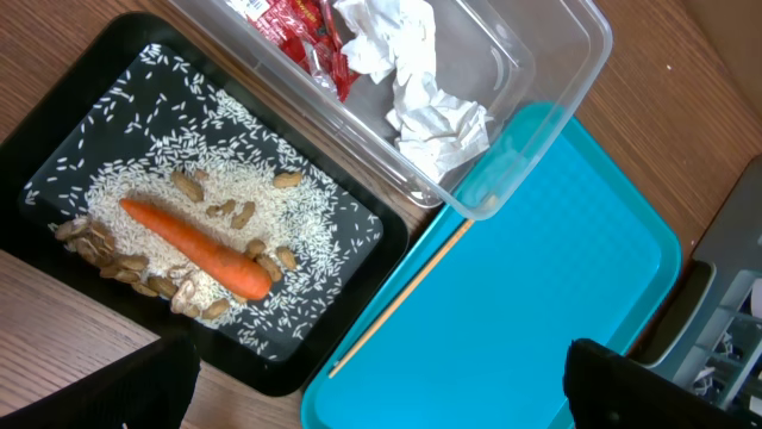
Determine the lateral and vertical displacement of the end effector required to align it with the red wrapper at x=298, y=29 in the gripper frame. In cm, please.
Move 6.7 centimeters to the left and 7.1 centimeters up.

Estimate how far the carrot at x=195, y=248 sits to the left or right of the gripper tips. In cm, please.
My estimate is 14.5 centimeters to the left.

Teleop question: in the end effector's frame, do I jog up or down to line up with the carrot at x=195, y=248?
In the gripper's frame, the vertical direction toward the carrot at x=195, y=248 is down.

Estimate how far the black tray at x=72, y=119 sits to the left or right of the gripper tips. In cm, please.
My estimate is 22.9 centimeters to the left.

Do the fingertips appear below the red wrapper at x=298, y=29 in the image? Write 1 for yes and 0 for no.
1.

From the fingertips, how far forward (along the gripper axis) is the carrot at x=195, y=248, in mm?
The carrot at x=195, y=248 is 187 millimeters ahead.

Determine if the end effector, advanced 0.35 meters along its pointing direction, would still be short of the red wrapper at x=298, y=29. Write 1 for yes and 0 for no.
0

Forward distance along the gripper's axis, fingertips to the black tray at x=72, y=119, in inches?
Approx. 8.4 inches.

